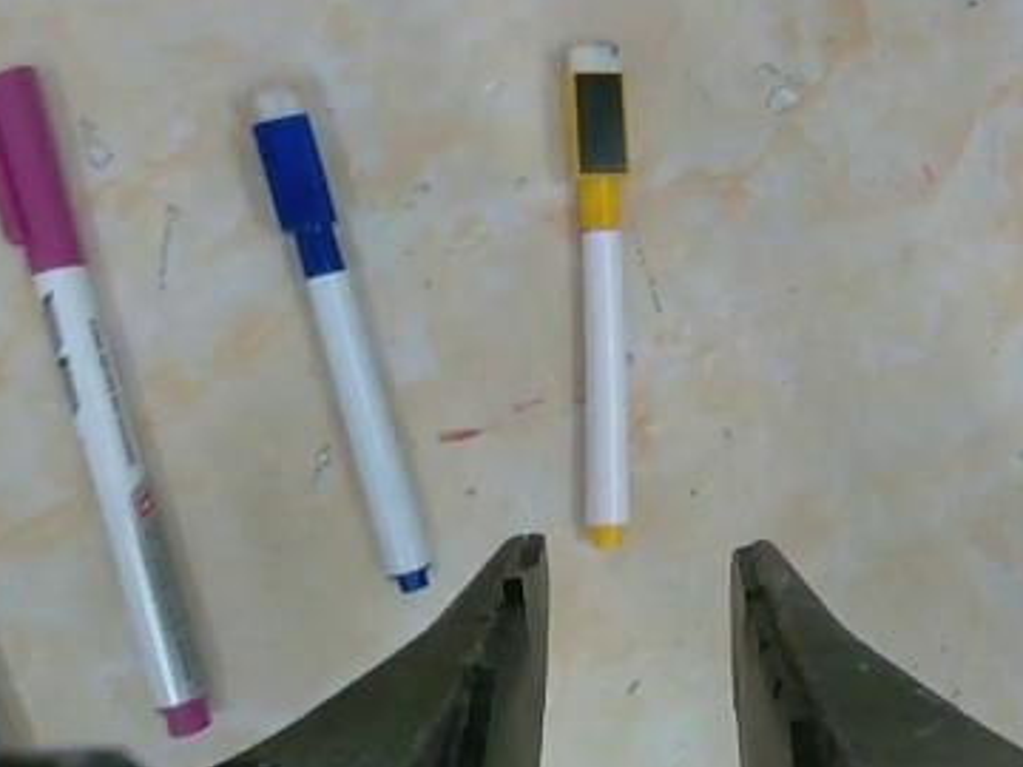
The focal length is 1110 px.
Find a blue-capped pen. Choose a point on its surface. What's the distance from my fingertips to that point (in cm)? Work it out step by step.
Where the fingertips would meet: at (644, 571), depth ≈ 14.9 cm
Blue-capped pen: at (285, 129), depth ≈ 22.8 cm
Ahead = object depth - fingertip depth = 22.8 - 14.9 = 7.9 cm
Right of the fingertips ≈ -7.3 cm
Down from the fingertips ≈ -8.1 cm
Distance = √(ahead² + right² + down²) = √(7.9² + (-7.3)² + (-8.1)²) = 13.5 cm
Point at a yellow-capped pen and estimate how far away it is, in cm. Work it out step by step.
Pixel: (601, 115)
Opposite edges: (595, 44), (615, 546)
Apparent size = √((615 - 595)² + (546 - 44)²) = 502 px
Physical size ≈ 11.3 cm
Depth = focal length × physical size / apparent size = 1110 × 11.3 / 502 = 25.0 cm
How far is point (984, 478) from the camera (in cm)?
28.6
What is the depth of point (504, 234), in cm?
25.3
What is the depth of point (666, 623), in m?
0.266
